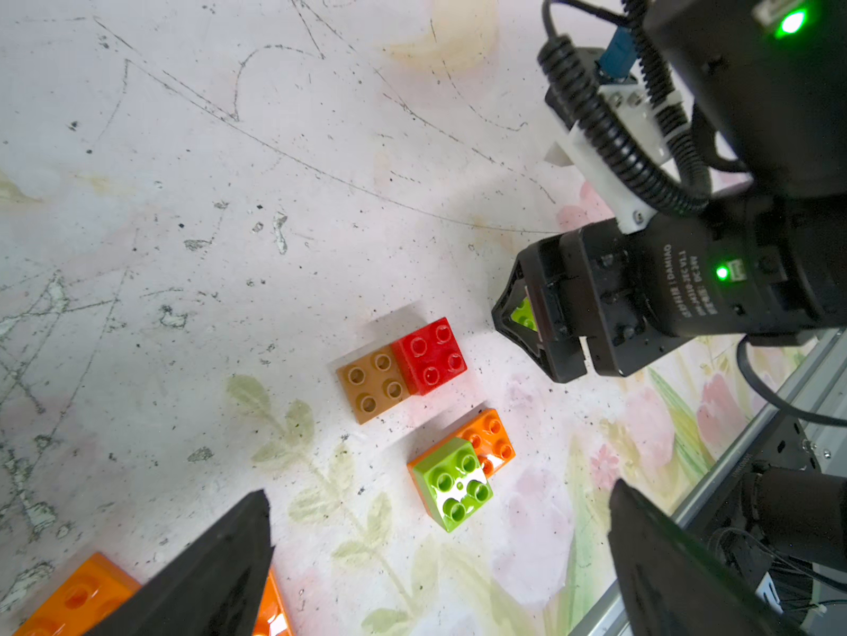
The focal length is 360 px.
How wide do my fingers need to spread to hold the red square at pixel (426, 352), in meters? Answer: About 0.035 m.
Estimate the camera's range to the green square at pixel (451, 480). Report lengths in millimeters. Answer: I'd say 185 mm.
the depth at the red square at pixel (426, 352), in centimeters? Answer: I'd say 19.8 cm.
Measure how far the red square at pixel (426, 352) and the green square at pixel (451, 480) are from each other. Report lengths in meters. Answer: 0.064 m or so.
